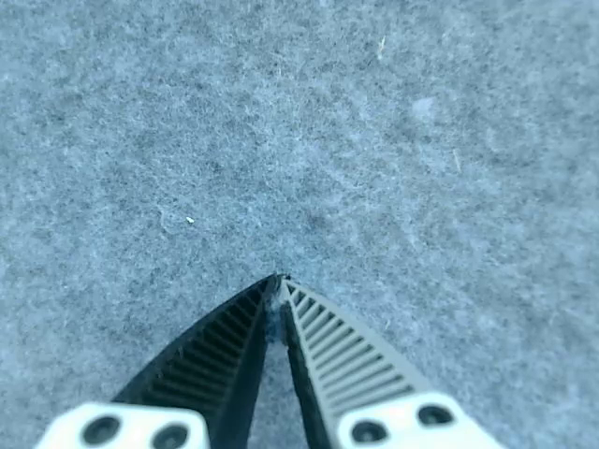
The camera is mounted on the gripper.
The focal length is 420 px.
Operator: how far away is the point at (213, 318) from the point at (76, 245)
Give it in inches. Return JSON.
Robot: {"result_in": 2.6}
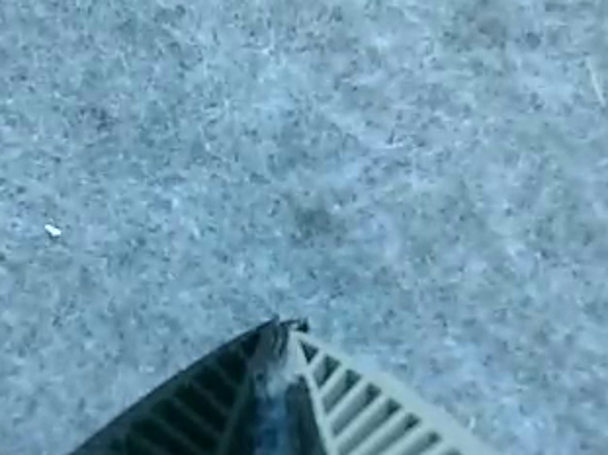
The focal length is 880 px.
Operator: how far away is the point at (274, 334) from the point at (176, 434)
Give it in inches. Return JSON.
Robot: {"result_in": 1.1}
